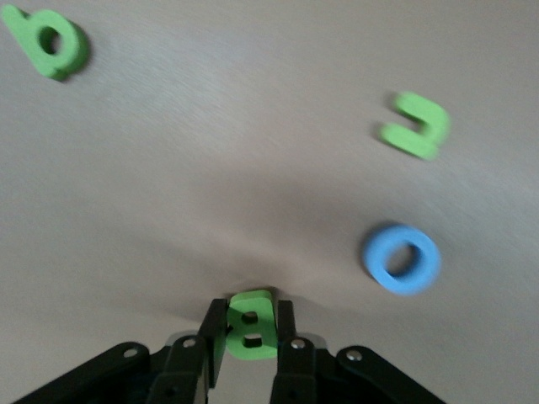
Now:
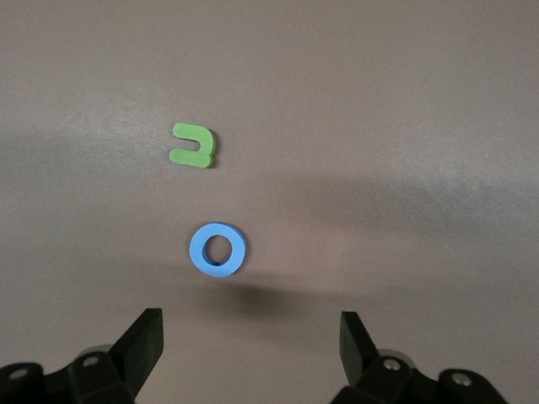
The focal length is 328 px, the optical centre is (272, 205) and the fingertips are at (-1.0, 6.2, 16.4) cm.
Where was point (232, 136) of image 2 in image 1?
[464, 128]
